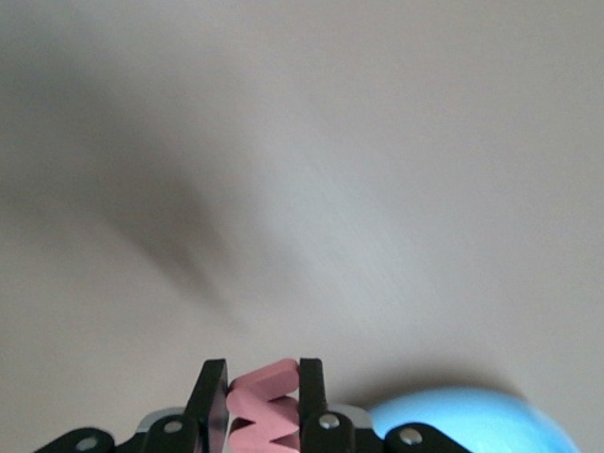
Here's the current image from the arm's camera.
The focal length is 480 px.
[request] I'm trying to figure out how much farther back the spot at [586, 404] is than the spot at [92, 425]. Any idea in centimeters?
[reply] approx. 4.9cm
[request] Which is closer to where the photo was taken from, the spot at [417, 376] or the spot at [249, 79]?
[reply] the spot at [249, 79]
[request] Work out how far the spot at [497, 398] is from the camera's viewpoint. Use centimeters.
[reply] approx. 28.8cm
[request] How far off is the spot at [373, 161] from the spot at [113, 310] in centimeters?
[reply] approx. 15.7cm
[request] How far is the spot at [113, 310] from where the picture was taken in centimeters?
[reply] approx. 24.6cm
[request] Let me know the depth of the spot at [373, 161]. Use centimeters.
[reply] approx. 25.5cm
